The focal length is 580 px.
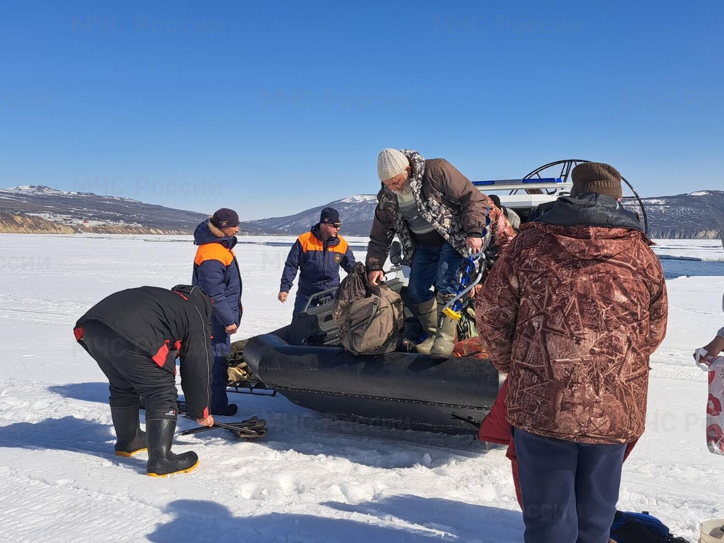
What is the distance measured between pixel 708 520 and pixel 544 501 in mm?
1363

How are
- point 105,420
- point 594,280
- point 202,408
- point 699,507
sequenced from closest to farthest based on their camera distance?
point 594,280, point 699,507, point 202,408, point 105,420

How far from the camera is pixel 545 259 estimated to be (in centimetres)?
178

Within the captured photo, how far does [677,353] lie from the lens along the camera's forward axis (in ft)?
21.0

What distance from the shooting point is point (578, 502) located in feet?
6.09

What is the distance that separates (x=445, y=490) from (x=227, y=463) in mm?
1323

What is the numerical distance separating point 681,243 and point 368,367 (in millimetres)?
61796

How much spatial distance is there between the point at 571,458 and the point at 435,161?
2.37 meters

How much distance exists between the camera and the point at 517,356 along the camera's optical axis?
186 cm

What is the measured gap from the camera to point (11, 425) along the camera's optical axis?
424 centimetres

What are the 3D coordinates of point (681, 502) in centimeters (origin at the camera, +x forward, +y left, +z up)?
(303, -168, -121)

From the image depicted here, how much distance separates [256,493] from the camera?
3095mm

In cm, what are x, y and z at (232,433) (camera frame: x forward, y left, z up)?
(411, 92, -115)

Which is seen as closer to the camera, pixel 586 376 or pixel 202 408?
pixel 586 376

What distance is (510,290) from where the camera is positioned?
1.86 m

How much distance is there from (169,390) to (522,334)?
7.66 feet

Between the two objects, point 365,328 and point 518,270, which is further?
point 365,328

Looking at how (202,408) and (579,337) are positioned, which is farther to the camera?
(202,408)

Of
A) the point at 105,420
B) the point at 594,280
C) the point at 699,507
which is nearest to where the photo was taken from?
the point at 594,280

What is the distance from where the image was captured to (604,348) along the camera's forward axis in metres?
1.73

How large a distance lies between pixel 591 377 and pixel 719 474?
2.31 m

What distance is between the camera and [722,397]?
2.24 metres

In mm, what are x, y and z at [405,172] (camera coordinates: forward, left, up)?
(3670, -280, 632)
